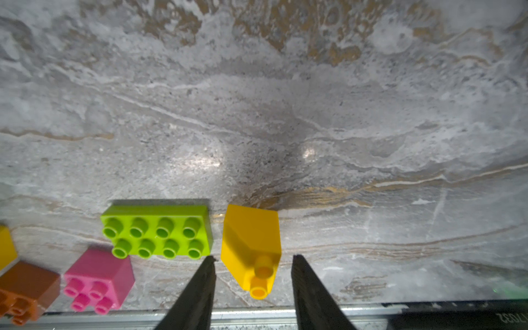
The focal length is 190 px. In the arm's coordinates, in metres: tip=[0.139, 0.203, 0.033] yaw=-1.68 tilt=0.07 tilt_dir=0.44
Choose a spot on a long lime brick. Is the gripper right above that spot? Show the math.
Long lime brick: at (157, 231)
Spot straight below the gripper: (257, 267)
Error right in the picture ≈ -0.060 m
Error up in the picture ≈ 0.005 m
Picture right, in the arm's axes = (cos(yaw), sin(yaw)) = (cos(-1.68), sin(-1.68)) = (-0.109, -0.994)
Picture up, in the arm's axes = (-sin(yaw), cos(yaw)) = (0.994, -0.109)
Move = error right · picture right + error up · picture up = -0.060 · (-0.109, -0.994) + 0.005 · (0.994, -0.109) = (0.012, 0.059) m
Goal = tip + move = (0.139, 0.203) + (0.012, 0.059) = (0.151, 0.262) m
Length of the move = √(0.012² + 0.059²) = 0.060 m
Lined up (within 0.02 m)? 0.060 ≥ 0.02, so no
